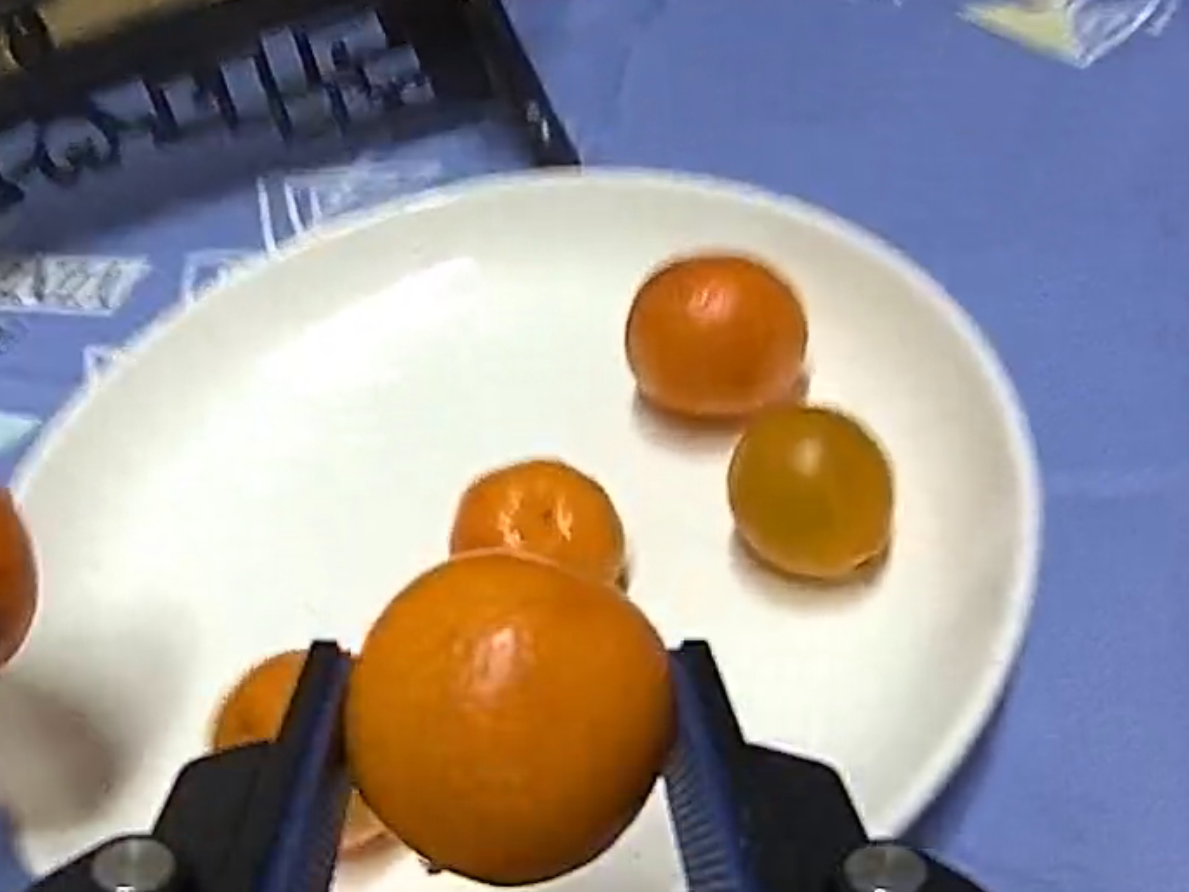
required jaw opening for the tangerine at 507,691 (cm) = 3.4
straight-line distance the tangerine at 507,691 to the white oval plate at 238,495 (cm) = 20.7
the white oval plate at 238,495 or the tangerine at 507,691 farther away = white oval plate
